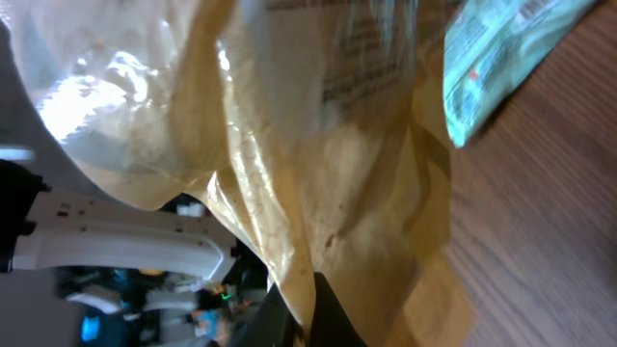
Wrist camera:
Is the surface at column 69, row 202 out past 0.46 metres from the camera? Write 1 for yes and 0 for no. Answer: 0
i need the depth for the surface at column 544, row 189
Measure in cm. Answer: About 20.4 centimetres.
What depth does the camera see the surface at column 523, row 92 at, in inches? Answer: About 8.6 inches.
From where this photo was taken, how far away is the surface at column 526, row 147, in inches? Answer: About 8.5 inches.
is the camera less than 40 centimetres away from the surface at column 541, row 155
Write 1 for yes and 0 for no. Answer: 1
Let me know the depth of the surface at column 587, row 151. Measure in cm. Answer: About 18.3 centimetres.
